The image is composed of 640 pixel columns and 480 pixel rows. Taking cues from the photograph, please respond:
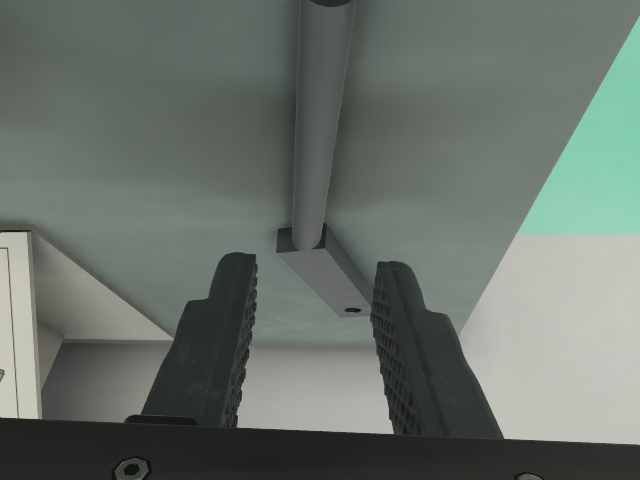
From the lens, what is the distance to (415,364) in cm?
11.3

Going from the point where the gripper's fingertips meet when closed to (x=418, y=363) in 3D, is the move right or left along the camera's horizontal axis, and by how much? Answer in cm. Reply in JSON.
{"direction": "right", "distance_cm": 2.2}

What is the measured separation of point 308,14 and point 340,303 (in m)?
0.187

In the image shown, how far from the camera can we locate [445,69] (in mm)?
140

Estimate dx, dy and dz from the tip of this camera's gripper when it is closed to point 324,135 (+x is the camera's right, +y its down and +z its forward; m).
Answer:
(0.003, -0.043, -0.015)

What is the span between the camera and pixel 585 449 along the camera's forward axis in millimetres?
75

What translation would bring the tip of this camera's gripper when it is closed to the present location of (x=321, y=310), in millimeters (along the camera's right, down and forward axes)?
(2, 30, 170)

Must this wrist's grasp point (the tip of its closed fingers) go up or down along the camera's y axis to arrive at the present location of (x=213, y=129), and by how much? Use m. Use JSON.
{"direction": "up", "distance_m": 0.048}

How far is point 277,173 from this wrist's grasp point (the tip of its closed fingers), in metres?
0.048

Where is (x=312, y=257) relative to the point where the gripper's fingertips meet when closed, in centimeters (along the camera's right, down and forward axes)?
(-0.2, -0.7, 6.3)

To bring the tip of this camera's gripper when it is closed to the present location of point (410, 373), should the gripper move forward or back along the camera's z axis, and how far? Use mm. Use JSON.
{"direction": "back", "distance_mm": 53}

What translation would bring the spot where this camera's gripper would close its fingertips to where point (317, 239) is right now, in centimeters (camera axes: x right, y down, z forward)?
(0.0, -1.4, 5.1)

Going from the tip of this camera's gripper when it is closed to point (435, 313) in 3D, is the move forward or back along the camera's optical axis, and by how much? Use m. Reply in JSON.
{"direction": "back", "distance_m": 0.031}

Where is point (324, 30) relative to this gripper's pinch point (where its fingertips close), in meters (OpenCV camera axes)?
(0.002, -0.058, -0.049)

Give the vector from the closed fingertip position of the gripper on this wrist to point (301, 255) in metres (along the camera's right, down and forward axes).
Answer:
(-0.006, -0.008, 0.062)

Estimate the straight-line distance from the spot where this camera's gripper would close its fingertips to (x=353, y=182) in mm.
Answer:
48

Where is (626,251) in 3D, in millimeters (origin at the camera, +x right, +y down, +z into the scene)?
(249, 9, 437)

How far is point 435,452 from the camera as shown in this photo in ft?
0.239
